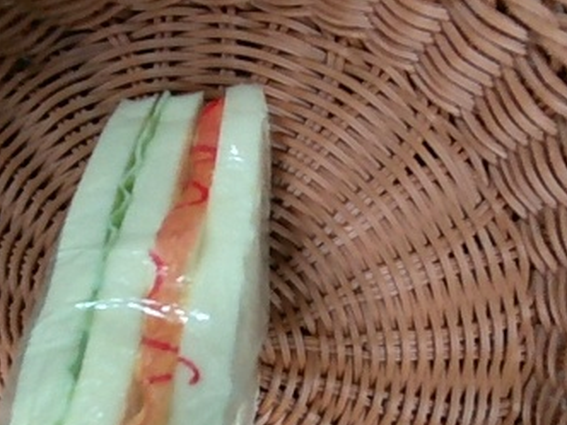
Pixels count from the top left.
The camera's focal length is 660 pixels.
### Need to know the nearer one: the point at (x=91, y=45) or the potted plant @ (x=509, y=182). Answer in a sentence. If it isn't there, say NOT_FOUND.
NOT_FOUND

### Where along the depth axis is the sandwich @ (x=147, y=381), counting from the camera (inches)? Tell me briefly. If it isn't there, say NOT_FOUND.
5.4 inches or so.

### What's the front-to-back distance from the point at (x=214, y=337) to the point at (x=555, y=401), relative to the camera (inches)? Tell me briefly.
Approximately 2.5 inches.

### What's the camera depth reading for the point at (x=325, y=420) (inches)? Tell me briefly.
Roughly 8.8 inches.

